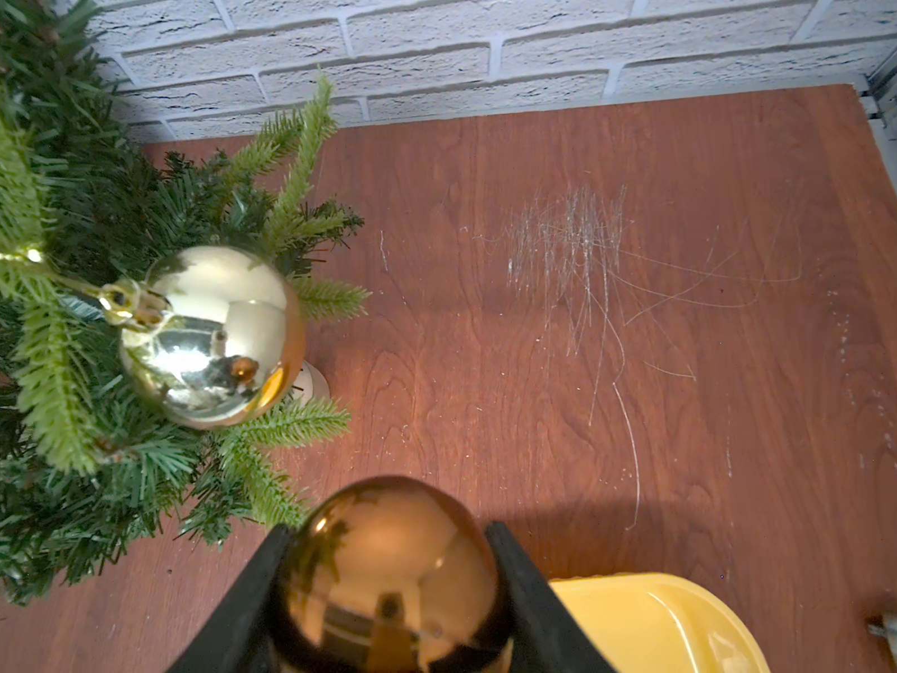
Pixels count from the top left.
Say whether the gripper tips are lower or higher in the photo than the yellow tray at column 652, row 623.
Higher
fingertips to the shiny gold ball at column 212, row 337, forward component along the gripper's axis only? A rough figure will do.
3 cm
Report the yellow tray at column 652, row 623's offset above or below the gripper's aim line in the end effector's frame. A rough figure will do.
Down 23 cm
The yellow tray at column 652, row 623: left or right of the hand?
Right
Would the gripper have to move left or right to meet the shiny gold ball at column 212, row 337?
Left
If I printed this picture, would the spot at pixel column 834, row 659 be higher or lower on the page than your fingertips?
Lower
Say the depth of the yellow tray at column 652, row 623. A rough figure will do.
29 cm
